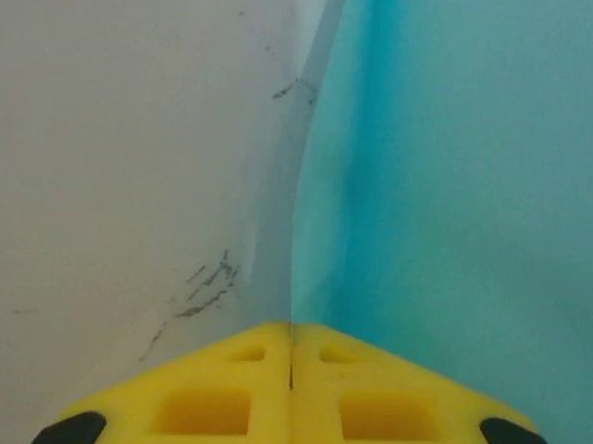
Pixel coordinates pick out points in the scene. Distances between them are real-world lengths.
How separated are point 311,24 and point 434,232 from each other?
4.4 cm

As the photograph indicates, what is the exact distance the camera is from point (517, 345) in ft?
0.335

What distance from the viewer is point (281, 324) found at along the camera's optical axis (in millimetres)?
90

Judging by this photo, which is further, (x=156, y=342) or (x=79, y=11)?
(x=156, y=342)

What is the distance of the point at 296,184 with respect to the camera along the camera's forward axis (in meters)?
0.109

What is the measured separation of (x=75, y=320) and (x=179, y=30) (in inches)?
1.76

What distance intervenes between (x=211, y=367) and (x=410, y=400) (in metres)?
0.025

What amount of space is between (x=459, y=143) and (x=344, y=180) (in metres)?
0.024

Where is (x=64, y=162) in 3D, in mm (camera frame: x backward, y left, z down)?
(-77, 31, -8)

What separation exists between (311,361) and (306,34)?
0.188 ft

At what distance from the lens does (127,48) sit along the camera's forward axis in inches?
3.12

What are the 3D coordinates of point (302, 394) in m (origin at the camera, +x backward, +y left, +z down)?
(-0.069, -0.001, 0.020)

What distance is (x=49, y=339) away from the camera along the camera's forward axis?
0.268 ft

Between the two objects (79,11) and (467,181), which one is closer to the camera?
(79,11)

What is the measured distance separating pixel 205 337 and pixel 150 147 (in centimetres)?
3.6

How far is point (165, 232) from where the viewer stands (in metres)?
0.091

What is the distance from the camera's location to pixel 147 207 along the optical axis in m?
0.088

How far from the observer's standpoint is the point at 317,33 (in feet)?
0.341

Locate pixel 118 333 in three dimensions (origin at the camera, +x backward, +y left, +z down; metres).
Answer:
(-0.089, 0.027, 0.017)

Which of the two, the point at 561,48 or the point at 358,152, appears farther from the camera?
the point at 358,152

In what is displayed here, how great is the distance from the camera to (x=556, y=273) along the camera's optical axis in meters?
0.097
